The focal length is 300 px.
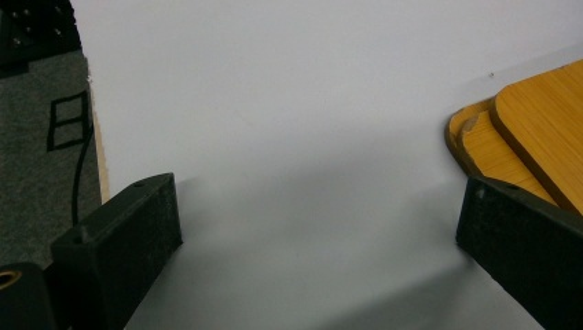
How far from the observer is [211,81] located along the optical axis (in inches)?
5.05

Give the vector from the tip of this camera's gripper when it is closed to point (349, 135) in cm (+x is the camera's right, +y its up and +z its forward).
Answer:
(1.3, 1.9, 0.2)

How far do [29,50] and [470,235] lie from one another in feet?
4.45

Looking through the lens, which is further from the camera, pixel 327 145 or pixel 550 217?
pixel 327 145

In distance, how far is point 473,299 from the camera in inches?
3.50

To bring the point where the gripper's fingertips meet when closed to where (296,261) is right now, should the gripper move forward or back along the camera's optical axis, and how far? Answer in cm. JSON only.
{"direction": "back", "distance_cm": 1.9}

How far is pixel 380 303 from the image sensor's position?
0.292 feet

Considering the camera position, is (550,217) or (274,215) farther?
(274,215)

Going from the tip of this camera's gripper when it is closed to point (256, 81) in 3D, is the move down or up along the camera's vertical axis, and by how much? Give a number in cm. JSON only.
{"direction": "up", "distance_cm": 4.3}

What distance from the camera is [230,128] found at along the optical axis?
0.12 m

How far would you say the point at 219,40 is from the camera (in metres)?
0.14

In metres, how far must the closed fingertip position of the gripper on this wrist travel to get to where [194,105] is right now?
0.06

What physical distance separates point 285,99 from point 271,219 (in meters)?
0.05

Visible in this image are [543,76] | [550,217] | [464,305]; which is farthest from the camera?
[543,76]

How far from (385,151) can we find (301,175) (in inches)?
1.29

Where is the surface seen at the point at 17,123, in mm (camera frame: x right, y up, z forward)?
(-833, 128, 899)

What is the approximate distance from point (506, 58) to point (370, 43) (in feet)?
0.20

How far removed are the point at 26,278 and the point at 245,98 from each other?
9.1 cm

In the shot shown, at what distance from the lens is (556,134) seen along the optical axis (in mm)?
104

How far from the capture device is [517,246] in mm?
65

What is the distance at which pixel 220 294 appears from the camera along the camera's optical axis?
0.298ft

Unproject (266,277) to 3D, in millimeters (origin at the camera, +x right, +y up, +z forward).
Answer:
(-8, -35, 93)

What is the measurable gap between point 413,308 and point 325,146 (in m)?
0.06

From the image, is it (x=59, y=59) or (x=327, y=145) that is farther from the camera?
(x=59, y=59)

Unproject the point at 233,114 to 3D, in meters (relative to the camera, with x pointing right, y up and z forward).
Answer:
(-0.024, 0.020, 0.121)

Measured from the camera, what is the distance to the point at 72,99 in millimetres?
931

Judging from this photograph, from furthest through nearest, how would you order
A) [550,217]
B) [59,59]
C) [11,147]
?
[59,59] → [11,147] → [550,217]
